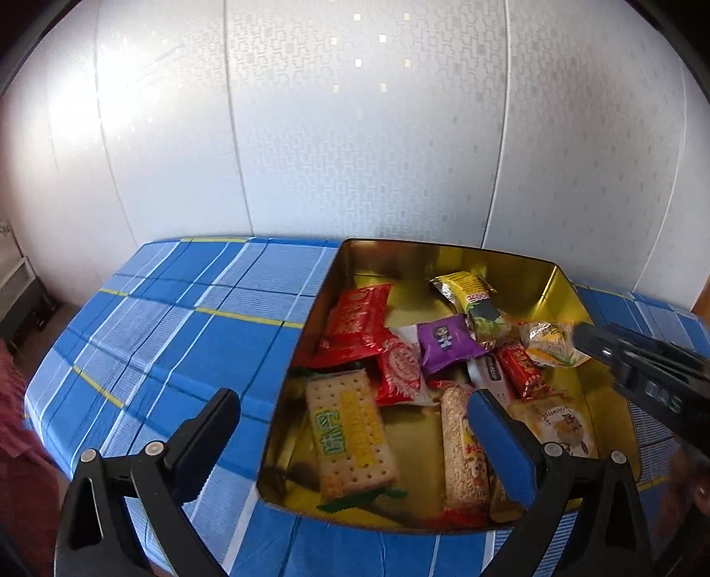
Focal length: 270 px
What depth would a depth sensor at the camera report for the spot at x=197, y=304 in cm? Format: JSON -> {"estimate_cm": 31.3}
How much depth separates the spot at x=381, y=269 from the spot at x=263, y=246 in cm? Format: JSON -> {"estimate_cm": 7.6}
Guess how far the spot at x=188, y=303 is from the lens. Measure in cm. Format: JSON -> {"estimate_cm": 31.7}
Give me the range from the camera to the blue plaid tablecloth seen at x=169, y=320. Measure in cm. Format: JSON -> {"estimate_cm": 29.3}
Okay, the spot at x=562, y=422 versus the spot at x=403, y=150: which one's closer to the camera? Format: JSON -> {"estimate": "spot at x=562, y=422"}
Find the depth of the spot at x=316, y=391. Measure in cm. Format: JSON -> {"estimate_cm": 19.2}
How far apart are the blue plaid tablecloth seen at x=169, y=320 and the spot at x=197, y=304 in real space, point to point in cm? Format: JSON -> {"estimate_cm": 4.5}
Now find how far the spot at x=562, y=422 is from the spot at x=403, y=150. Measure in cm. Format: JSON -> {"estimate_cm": 36.6}
